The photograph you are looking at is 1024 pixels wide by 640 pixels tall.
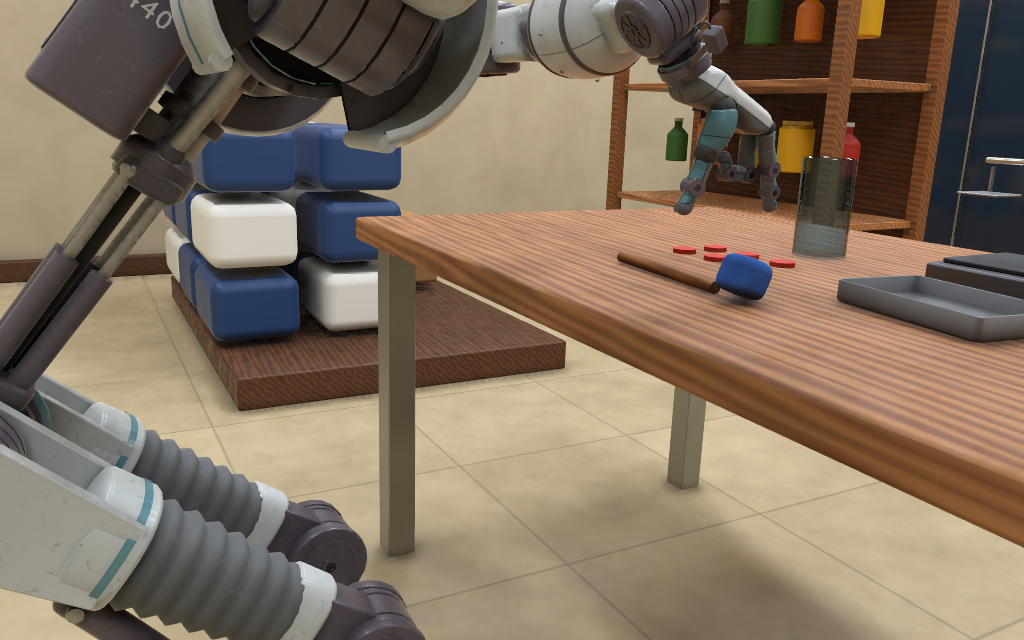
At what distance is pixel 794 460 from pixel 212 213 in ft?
7.06

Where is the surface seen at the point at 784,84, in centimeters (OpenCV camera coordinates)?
(109.2, -94.3, 329.5)

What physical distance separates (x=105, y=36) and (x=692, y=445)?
75.26 inches

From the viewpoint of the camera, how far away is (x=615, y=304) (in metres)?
1.02

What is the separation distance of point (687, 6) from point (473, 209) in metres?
5.11

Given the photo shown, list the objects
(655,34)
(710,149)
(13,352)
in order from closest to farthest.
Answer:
(13,352) < (655,34) < (710,149)

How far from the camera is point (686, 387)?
849 mm

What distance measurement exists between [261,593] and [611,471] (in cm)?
173.9

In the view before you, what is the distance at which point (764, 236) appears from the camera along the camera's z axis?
1685 mm

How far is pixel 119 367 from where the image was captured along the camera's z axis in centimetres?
321.4

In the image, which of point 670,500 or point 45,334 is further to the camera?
point 670,500

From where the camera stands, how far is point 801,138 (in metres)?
3.54

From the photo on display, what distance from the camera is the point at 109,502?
0.68 m

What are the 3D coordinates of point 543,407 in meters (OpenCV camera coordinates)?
(0.112, 0.311, 2.926)

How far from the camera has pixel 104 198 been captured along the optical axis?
0.72 metres

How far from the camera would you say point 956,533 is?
211.0 centimetres

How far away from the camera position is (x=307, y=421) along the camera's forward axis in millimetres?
2722

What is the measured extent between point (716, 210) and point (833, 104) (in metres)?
1.23

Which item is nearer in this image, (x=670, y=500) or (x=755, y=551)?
(x=755, y=551)

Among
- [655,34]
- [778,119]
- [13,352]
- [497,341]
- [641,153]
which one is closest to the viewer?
[13,352]

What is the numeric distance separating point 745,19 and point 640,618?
3.40m

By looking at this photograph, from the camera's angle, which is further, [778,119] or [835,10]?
[778,119]

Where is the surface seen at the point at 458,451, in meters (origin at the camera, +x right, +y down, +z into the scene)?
(-0.164, 0.403, 2.521)
